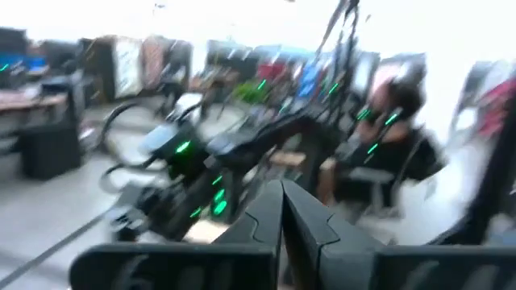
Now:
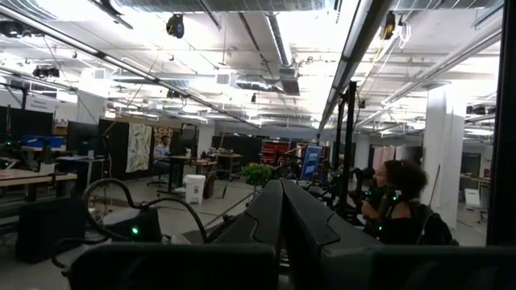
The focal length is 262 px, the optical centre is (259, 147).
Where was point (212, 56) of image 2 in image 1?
out of view
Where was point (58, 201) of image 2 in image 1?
[51, 124]
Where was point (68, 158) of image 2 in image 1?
[52, 81]
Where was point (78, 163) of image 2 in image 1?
[64, 87]
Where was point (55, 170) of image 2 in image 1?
[42, 94]
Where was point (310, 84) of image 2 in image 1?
out of view
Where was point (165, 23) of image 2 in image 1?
out of view
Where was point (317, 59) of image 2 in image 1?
out of view
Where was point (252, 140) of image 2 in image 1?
[248, 59]
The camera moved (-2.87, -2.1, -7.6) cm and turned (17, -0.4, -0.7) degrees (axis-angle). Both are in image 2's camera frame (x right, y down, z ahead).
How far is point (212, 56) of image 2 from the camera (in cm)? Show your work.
In image 1: out of view, so can't triangulate
Depth ≈ 460.1 cm
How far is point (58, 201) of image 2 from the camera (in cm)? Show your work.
In image 1: (51, 124)
Lens distortion: small
Without the rotation = (51, 124) rotated by (-17, 0.4, 0.7) degrees = (50, 200)
Disparity in x = 50 - 58 = -8 px, too small to triangulate
Depth ≈ 272.5 cm
